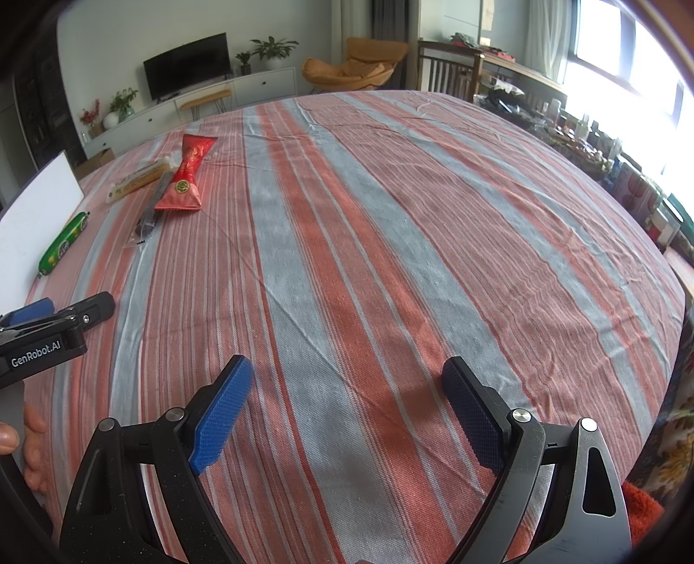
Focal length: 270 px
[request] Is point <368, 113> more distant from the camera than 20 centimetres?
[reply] yes
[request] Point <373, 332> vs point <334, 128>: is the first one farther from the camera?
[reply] no
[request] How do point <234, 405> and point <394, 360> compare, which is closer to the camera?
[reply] point <234, 405>
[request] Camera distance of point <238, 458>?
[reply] ~9 centimetres
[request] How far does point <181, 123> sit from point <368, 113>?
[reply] ~264 centimetres
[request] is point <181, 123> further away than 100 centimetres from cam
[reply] yes
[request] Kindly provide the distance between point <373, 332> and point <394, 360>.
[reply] ~2 centimetres
